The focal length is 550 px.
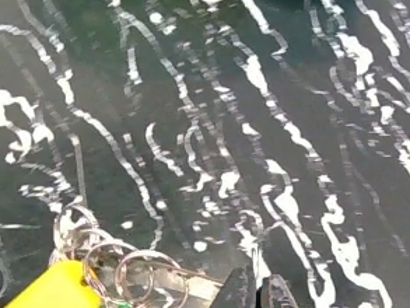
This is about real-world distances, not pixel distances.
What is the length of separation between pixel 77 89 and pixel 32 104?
0.101ft

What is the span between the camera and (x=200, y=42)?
1.395 ft

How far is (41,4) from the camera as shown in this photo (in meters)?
0.38

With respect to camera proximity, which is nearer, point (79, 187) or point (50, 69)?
point (79, 187)

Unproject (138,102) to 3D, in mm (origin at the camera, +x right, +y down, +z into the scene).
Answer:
(-44, -33, 377)

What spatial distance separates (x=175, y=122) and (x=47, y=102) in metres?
0.08

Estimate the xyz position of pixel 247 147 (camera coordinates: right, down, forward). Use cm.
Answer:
(3.1, -0.4, 40.1)

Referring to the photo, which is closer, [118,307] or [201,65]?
[118,307]

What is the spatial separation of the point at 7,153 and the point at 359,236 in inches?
10.01

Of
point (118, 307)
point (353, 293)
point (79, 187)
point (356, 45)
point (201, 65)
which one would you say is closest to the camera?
point (118, 307)

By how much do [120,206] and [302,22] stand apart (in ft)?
0.82

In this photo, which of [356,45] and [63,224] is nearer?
[63,224]

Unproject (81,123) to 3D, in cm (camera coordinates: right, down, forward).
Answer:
(-7.5, -1.8, 35.4)

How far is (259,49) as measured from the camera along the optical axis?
450 millimetres

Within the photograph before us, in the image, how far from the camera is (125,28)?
1.312ft

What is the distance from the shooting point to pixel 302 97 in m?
0.45

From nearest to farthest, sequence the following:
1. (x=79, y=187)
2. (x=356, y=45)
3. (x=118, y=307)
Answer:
(x=118, y=307) < (x=79, y=187) < (x=356, y=45)

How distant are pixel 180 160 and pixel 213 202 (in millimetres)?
36

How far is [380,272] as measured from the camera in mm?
404

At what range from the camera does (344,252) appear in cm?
39.7

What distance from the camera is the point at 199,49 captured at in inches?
16.58

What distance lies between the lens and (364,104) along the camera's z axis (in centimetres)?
47.7

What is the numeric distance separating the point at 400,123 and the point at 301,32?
0.400 ft
